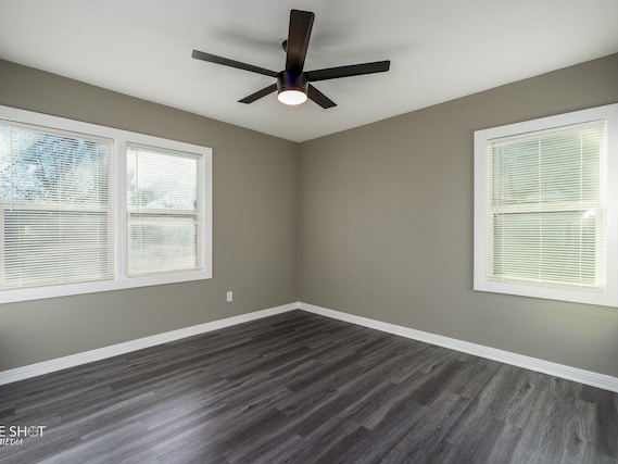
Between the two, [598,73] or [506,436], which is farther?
[598,73]

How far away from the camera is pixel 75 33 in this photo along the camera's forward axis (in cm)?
227

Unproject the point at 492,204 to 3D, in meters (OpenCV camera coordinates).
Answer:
(1.85, -0.27, 3.21)

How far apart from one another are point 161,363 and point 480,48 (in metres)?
3.88

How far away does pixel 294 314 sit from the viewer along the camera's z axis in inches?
186

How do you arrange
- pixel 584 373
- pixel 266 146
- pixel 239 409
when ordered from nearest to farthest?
pixel 239 409, pixel 584 373, pixel 266 146

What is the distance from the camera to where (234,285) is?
423cm

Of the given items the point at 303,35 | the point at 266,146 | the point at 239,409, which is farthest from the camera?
the point at 266,146

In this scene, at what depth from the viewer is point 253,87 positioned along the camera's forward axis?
3.10 meters

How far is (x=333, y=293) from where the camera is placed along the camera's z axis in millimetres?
4616

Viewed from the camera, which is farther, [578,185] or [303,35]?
[578,185]

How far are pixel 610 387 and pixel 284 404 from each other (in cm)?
261

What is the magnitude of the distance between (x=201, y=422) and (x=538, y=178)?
3.46 meters

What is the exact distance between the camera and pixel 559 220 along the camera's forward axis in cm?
284

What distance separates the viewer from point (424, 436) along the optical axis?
6.63ft

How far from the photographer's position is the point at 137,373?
2.80 metres

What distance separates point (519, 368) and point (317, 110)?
132 inches

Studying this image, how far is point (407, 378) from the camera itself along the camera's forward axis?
277cm

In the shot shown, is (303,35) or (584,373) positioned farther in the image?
(584,373)

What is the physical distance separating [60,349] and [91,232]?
1110 millimetres

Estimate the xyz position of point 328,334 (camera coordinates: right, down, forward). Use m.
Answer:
(0.24, 1.25, 3.88)

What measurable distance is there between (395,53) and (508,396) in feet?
9.34

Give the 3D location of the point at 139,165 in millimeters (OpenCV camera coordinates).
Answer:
(-1845, -720, 3398)
